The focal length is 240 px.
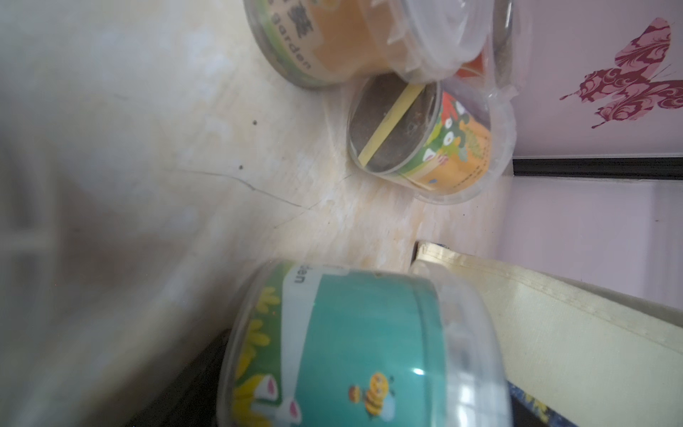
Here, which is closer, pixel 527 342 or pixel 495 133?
pixel 495 133

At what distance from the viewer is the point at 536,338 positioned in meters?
0.16

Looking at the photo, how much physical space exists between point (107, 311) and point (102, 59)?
6.3 centimetres

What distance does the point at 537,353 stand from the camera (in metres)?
0.15

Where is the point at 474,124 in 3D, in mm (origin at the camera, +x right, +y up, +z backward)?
(66, 37, -114)

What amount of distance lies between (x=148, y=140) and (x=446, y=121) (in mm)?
110

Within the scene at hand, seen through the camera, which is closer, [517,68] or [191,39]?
[191,39]

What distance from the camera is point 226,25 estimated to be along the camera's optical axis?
0.270 feet

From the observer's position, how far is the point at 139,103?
0.07m

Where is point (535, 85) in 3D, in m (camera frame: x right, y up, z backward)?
(0.398, 0.225, -0.471)

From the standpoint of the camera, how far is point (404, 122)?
0.11 m

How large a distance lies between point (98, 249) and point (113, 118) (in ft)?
0.11

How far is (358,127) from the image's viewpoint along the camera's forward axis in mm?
127

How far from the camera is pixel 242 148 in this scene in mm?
91

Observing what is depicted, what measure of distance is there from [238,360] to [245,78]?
0.287 ft

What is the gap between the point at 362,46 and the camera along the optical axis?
75mm

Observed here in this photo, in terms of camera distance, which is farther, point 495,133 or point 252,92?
point 495,133
